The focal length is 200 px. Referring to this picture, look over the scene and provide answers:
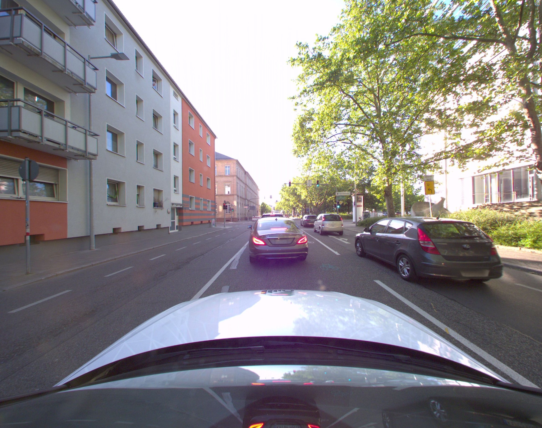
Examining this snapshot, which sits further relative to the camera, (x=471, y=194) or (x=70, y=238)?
(x=471, y=194)

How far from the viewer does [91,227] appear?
9.05 meters

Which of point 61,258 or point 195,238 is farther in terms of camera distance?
point 195,238

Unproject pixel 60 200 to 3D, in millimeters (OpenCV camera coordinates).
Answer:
(-8699, -493, 8231)

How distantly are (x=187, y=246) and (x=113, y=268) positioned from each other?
14.1ft

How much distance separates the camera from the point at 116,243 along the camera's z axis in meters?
10.9

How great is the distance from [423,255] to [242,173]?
5132cm

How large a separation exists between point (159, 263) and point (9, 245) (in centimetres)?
472

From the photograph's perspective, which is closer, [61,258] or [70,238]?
[61,258]

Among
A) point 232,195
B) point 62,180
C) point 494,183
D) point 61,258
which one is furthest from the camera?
point 232,195

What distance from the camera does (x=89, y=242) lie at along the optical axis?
9368 millimetres

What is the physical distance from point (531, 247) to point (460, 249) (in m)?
6.21

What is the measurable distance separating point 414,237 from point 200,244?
987 cm

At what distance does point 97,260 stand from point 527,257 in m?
14.2

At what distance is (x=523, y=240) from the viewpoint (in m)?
7.27

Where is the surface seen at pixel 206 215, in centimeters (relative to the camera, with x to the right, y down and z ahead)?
(-816, 29, 2434)

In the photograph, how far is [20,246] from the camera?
270 inches

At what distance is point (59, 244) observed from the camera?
8.07 m

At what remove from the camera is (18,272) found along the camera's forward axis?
18.8 feet

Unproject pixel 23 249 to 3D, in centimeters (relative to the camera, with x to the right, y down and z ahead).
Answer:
(-859, 125, 694)

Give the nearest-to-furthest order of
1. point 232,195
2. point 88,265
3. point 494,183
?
point 88,265, point 494,183, point 232,195

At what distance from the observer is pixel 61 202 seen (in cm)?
794

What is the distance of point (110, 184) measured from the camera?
11.3m
